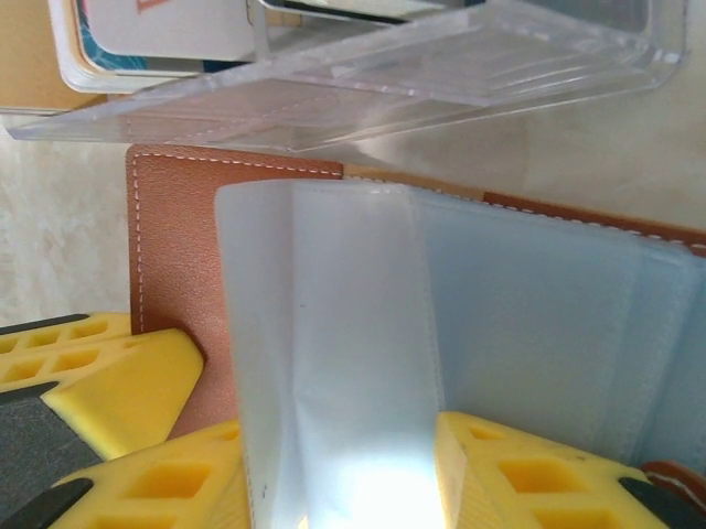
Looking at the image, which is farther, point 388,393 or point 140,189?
point 140,189

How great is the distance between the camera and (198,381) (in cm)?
13.4

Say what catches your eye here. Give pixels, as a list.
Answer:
- clear inner sleeves (331,353)

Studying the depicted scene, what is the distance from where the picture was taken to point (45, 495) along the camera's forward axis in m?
0.061

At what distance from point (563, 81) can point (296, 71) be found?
0.056m

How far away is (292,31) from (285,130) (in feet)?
0.226

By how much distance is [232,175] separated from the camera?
0.114 metres

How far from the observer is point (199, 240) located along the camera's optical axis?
0.120 m

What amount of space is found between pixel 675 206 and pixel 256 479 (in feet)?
0.302

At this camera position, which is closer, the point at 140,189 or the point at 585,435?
the point at 585,435

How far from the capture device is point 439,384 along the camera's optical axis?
0.093 meters

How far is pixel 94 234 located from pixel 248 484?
0.604ft

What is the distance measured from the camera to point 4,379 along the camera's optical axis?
0.354ft

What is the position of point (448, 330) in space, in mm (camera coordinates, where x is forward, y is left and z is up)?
(92, -20, -13)

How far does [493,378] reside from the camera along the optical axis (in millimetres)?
91

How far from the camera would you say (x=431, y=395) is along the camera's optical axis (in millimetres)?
93

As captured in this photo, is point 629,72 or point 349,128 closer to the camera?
point 629,72

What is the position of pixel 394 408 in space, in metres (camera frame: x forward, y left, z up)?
(0.094, -0.009, -0.030)
